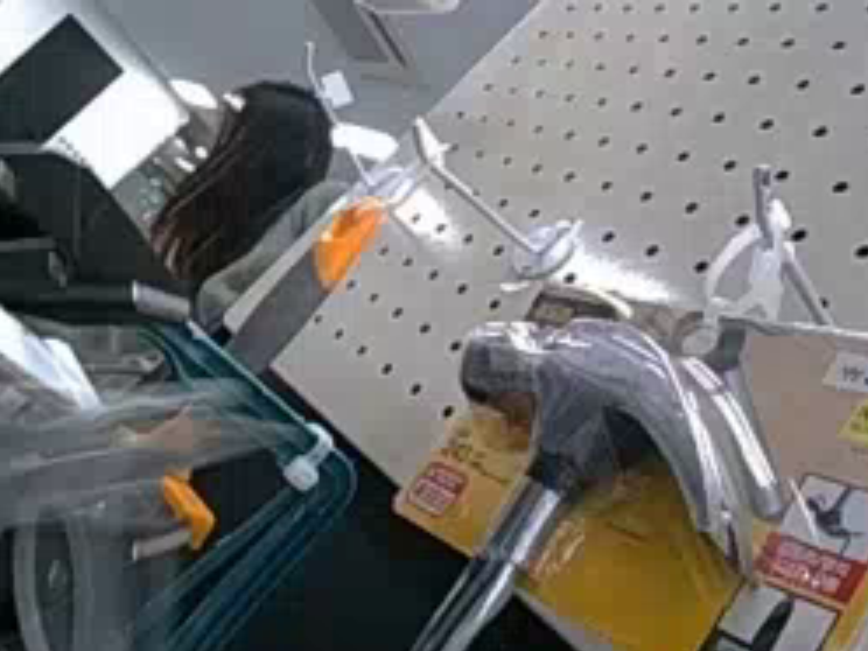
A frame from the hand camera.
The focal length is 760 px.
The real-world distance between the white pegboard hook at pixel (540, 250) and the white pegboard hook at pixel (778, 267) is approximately 19.6 cm.
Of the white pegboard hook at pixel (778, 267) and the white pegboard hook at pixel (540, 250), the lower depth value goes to the white pegboard hook at pixel (778, 267).
